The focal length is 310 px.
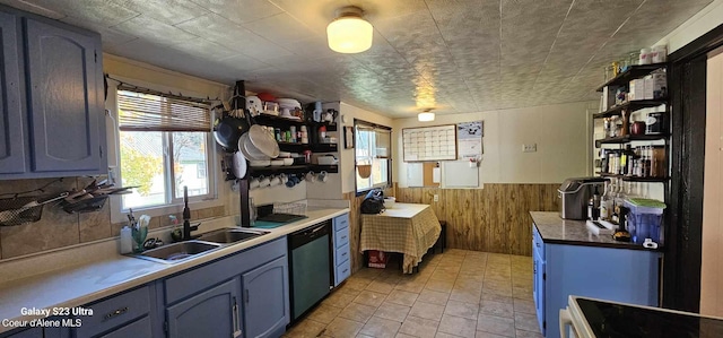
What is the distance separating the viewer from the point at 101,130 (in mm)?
1652

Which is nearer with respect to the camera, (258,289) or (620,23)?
(620,23)

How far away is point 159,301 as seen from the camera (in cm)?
158

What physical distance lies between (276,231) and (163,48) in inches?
56.2

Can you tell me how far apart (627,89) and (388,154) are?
3147 millimetres

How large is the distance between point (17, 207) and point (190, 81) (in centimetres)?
128

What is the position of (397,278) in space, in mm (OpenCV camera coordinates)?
(412, 1270, 3561)

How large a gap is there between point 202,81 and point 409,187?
11.1 ft

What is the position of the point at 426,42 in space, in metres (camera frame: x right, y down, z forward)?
(0.38, -0.75, 1.82)

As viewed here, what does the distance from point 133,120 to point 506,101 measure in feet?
12.4

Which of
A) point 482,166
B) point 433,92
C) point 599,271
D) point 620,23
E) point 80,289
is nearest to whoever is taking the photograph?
point 80,289

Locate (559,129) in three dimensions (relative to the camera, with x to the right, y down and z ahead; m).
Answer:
(2.62, -0.52, 4.05)

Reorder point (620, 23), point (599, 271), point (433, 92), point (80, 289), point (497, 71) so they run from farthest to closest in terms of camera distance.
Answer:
point (433, 92) → point (497, 71) → point (599, 271) → point (620, 23) → point (80, 289)

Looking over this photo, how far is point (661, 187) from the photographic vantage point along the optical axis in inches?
74.8

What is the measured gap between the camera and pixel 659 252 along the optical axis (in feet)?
6.07

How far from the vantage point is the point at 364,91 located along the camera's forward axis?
303 cm

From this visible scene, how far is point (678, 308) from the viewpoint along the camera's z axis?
70.5 inches

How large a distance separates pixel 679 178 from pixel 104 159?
3182 mm

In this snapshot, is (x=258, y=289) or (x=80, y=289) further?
(x=258, y=289)

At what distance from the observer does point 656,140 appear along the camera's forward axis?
6.33ft

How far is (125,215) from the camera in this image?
1.98 metres

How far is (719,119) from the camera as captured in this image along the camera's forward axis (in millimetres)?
1701
